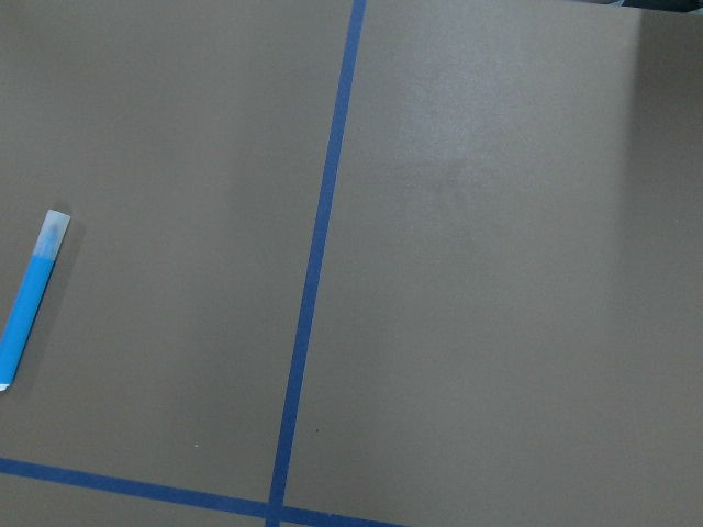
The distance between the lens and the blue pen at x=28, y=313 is 36.4 cm.
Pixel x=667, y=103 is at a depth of 37.7 cm.
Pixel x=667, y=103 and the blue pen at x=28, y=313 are 49.4 cm apart.
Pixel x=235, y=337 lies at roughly 36.3 cm from the camera.
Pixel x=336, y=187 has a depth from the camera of 37.8 cm.
